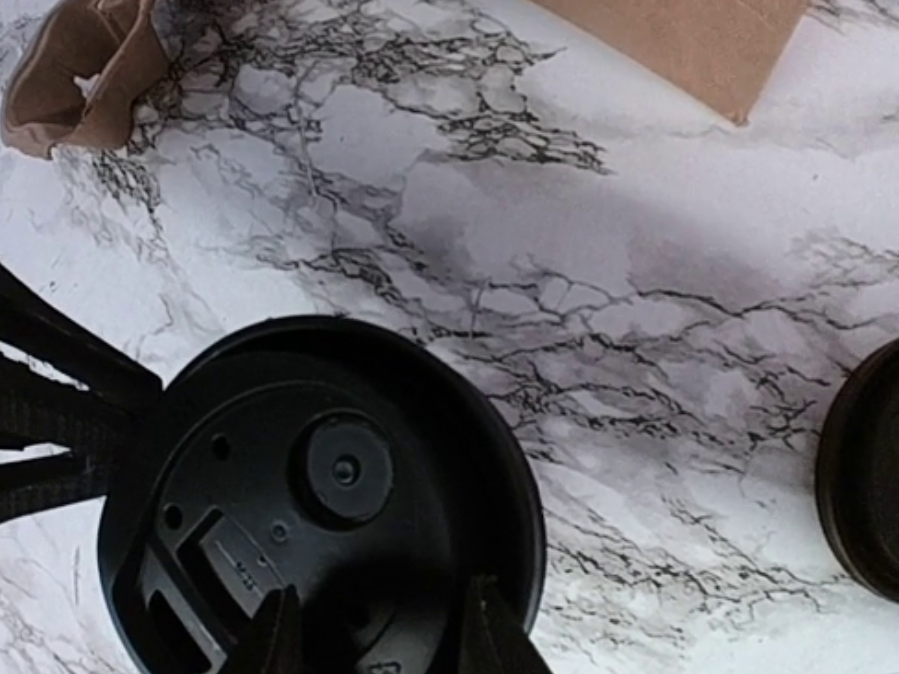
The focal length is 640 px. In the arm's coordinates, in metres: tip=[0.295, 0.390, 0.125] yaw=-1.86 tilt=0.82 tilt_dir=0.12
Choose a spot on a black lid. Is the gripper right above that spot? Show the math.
Black lid: pixel (317, 457)
Going straight down, the gripper lands at: (380, 616)
Offset right in the image ≈ -0.011 m
Offset up in the image ≈ 0.027 m
Image right, in the arm's axes = (cos(yaw), sin(yaw)) = (cos(-1.86), sin(-1.86)) = (-0.285, -0.958)
Image up, in the arm's axes = (-sin(yaw), cos(yaw)) = (0.958, -0.285)
Move = offset right · image right + offset up · image up = -0.011 · (-0.285, -0.958) + 0.027 · (0.958, -0.285) = (0.029, 0.003) m
Target = tip + move = (0.295, 0.390) + (0.029, 0.003) = (0.324, 0.393) m
Length of the move = √(0.029² + 0.003²) = 0.029 m
Lined up (within 0.02 m)? 0.029 ≥ 0.02, so no
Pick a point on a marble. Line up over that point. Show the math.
Marble: pixel (378, 142)
Going straight down, the gripper lands at: (380, 616)
Offset right in the image ≈ -0.047 m
Offset up in the image ≈ 0.155 m
Image right, in the arm's axes = (cos(yaw), sin(yaw)) = (cos(-1.86), sin(-1.86)) = (-0.285, -0.958)
Image up, in the arm's axes = (-sin(yaw), cos(yaw)) = (0.958, -0.285)
Move = offset right · image right + offset up · image up = -0.047 · (-0.285, -0.958) + 0.155 · (0.958, -0.285) = (0.162, 0.001) m
Target = tip + move = (0.295, 0.390) + (0.162, 0.001) = (0.457, 0.391) m
Length of the move = √(0.162² + 0.001²) = 0.162 m
Already lined up (within 0.02 m)? 0.162 ≥ 0.02, so no
